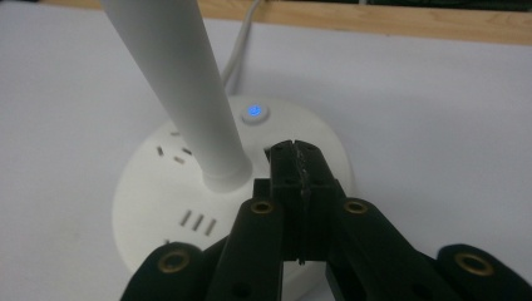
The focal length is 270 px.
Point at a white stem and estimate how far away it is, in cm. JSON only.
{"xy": [159, 26], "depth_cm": 6.8}
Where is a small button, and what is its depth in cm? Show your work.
Pixel: (254, 114)
Opposite edges: (241, 114), (269, 114)
Size in the image = 269 − 241 = 28 px
True size ≈ 1.6 cm
Distance = focal length × true size ÷ size in the image = 270 × 1.6 ÷ 28 = 15.4 cm
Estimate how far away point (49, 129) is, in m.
0.221
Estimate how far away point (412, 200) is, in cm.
14.3
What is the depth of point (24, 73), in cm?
28.8
